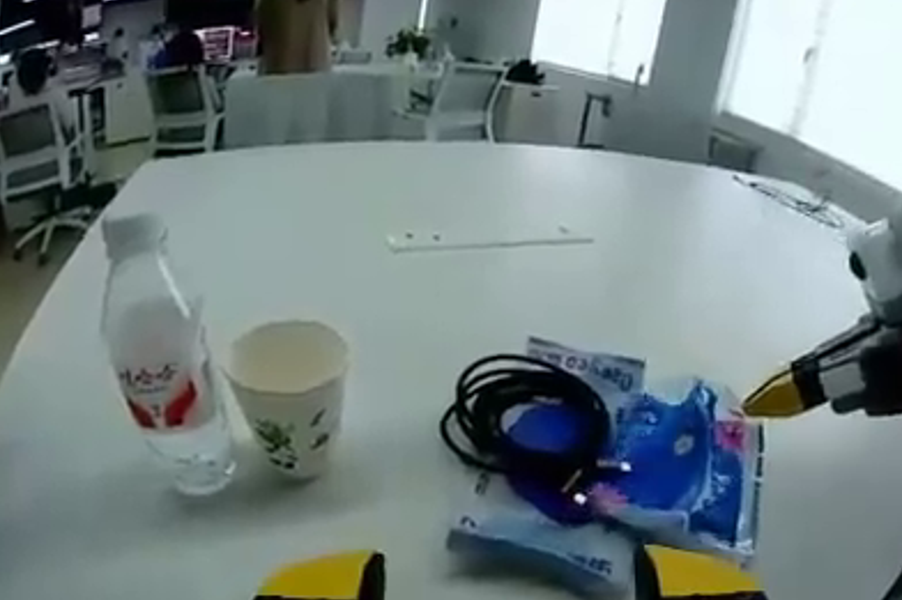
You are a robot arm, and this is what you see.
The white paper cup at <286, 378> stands 78 millimetres high.
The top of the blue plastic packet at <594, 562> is 26 millimetres above the work surface.
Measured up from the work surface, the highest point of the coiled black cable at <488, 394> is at 30 millimetres.
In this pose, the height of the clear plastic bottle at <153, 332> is 166 millimetres.
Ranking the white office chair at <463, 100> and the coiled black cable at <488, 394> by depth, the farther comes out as the white office chair.
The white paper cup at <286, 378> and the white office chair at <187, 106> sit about 2732 millimetres from each other.
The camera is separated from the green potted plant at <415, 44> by 3079 millimetres.
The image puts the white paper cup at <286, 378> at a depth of 272 millimetres.
